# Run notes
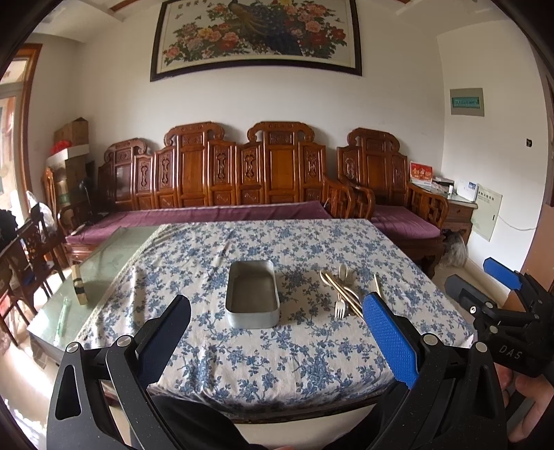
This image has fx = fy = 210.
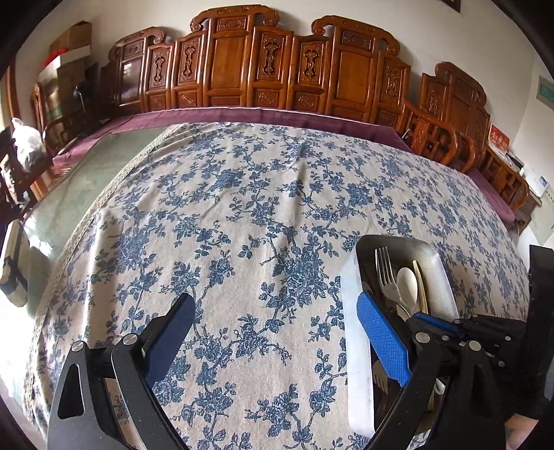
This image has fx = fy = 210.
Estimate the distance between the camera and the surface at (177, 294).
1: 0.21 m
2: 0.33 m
1
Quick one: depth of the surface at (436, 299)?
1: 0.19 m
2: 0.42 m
1
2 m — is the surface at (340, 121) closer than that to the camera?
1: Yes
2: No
1
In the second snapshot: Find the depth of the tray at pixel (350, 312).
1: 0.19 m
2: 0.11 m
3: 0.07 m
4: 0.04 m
1
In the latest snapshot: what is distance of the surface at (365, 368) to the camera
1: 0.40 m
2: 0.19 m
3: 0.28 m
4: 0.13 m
4
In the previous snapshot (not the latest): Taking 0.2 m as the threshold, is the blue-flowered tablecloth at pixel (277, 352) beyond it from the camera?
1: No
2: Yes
2
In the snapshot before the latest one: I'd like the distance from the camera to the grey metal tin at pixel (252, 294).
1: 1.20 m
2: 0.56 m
2
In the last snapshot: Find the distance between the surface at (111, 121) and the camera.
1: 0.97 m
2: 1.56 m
1
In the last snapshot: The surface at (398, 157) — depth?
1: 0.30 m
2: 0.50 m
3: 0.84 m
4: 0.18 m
2
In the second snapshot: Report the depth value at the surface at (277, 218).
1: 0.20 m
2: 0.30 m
2
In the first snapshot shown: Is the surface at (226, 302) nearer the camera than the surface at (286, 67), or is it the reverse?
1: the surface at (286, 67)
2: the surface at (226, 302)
2
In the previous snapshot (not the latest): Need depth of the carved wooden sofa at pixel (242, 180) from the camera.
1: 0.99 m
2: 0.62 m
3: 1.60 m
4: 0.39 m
3
